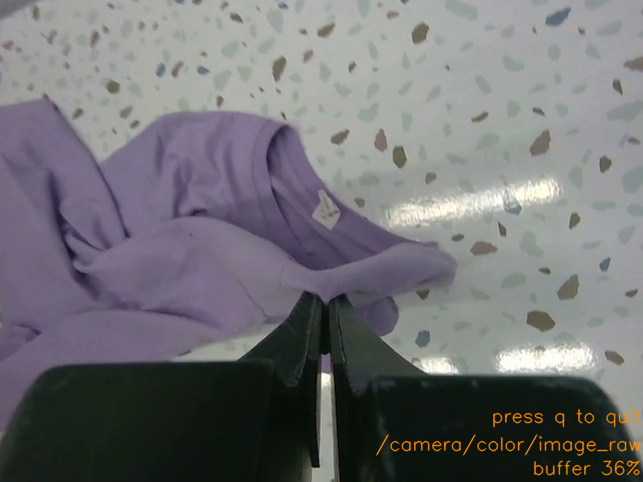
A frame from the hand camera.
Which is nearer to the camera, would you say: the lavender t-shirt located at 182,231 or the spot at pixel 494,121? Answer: spot at pixel 494,121
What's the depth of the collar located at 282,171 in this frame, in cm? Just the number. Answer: 39
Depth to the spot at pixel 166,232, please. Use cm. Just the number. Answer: 40
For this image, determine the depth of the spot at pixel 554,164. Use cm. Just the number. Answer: 32
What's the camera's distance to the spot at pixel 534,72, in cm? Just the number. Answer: 32
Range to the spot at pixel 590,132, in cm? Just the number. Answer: 31
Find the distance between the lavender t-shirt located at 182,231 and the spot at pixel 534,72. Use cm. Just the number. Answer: 35
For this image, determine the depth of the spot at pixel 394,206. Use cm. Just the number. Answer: 36
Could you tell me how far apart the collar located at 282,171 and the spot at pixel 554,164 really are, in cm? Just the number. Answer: 24
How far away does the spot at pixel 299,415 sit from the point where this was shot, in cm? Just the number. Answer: 5
